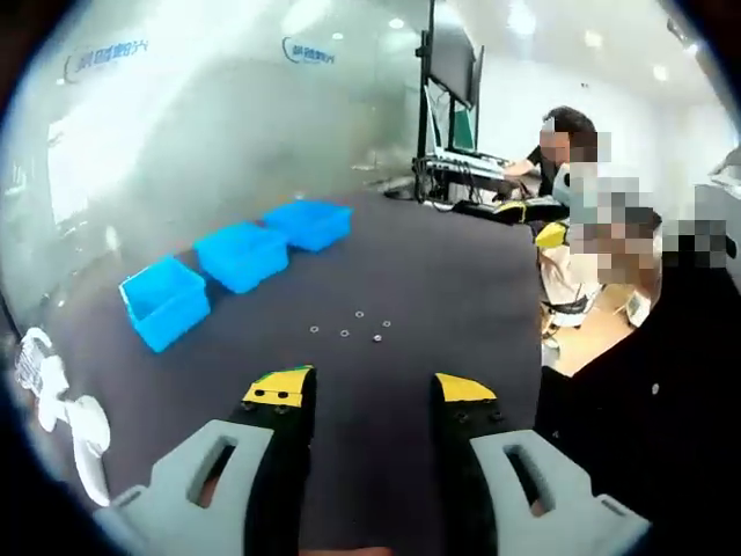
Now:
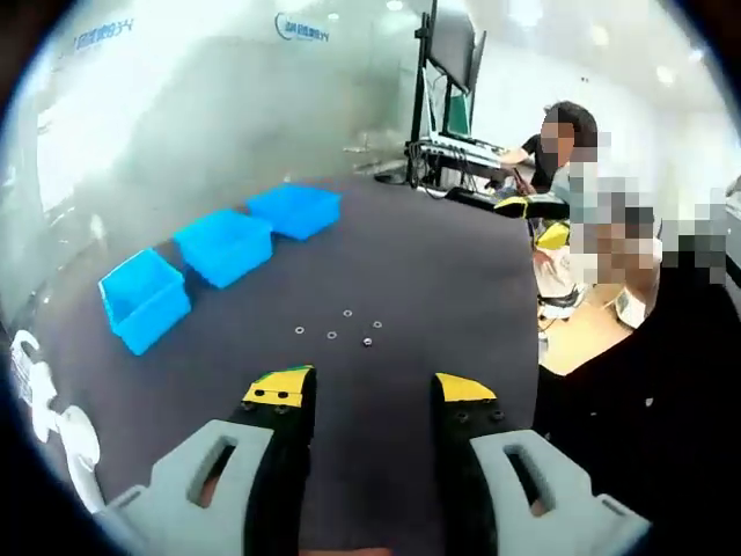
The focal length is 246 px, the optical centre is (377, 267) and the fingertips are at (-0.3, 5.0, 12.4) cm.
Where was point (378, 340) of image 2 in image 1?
[386, 338]
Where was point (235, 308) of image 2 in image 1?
[252, 312]
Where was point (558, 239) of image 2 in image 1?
[554, 237]
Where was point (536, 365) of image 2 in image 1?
[539, 366]
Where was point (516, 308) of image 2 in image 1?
[517, 311]
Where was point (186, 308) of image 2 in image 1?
[206, 310]
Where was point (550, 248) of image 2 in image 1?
[547, 247]
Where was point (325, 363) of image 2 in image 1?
[330, 363]
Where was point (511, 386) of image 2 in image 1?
[512, 387]
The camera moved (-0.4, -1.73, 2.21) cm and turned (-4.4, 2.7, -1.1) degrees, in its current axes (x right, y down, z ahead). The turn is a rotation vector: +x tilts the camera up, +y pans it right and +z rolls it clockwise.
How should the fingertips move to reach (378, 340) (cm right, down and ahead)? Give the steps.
Same point in image 1: (386, 338)
Lens distortion: small
Corrected for the turn = (386, 338) rotated by (4.4, -2.7, 1.1) degrees = (373, 318)
Disparity in y = 318 - 340 = -22 px
Pixels from centre = 318 - 267 = 51 px
Depth = (focal length * move down - pixels from centre * move ahead) / disparity = (246 * (-1.73) - 51 * 2.21) / (-22) = (-425.58 - 112.71) / (-22) = -538.29 / (-22) = 24.5 cm
Right of the camera ~ 0.1 cm
Down from the camera ~ 7.5 cm
Offset = (right, down, depth) - fingertips = (0.1, 7.5, 24.5) - (-0.3, 5.0, 12.4) = (0.4, 2.5, 12.1) cm
Is that point where the fingertips would close? no
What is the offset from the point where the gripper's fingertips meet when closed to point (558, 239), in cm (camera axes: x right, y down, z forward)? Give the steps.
Same point in image 1: (554, 237)
Lens distortion: too large to triangulate
Depth ~ 23.5 cm
Right of the camera ~ 21.7 cm
Down from the camera ~ -3.4 cm
Offset = (right, down, depth) - fingertips = (21.7, -3.4, 23.5) - (-0.3, 5.0, 12.4) = (22.0, -8.4, 11.1) cm
Is that point where the fingertips would close? no
